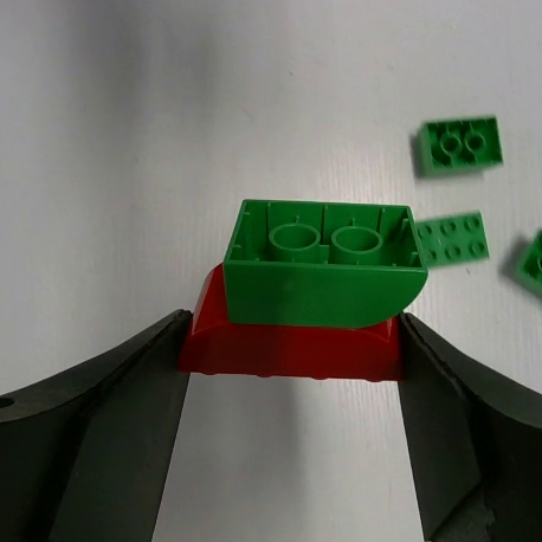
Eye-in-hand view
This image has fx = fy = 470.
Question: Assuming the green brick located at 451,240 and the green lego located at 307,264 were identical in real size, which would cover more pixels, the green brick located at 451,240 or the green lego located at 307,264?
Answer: The green lego

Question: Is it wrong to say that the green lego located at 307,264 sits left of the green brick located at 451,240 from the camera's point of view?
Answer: No

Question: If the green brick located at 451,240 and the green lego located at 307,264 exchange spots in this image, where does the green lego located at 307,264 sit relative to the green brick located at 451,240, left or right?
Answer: Right

